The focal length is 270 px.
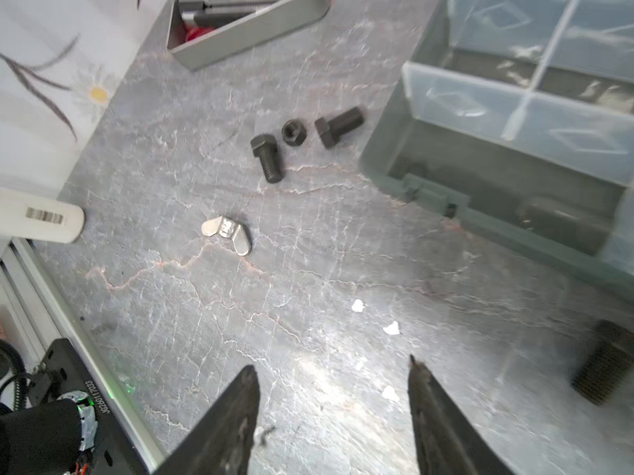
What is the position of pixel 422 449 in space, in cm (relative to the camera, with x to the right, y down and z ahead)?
(3.1, 5.7, 7.8)

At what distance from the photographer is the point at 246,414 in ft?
0.261

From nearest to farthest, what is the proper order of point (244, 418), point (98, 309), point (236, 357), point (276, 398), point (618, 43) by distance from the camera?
point (244, 418) < point (618, 43) < point (276, 398) < point (236, 357) < point (98, 309)

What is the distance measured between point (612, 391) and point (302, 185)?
23.7 centimetres

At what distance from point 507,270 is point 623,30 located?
0.141 m

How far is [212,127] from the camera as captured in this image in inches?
12.29

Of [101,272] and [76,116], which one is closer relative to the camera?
[101,272]

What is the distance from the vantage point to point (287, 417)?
0.714 feet

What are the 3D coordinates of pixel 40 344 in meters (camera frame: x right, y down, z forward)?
(-0.341, 0.124, 0.359)

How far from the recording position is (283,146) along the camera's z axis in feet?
0.873

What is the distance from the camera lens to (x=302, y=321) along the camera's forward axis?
22.6cm

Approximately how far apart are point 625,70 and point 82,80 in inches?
23.92

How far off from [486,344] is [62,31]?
595 millimetres

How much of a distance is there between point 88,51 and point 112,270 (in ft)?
1.012

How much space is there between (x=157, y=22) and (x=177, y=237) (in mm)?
326

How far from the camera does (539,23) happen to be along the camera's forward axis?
157mm

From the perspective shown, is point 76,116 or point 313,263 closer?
point 313,263

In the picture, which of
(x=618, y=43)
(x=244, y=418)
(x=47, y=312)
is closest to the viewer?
(x=244, y=418)

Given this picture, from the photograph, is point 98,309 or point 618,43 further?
point 98,309

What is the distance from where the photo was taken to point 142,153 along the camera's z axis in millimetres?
356

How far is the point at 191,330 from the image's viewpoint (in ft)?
0.892

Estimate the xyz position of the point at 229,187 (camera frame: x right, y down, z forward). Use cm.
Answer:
(-9.0, -5.0, 28.6)

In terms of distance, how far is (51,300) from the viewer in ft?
1.195
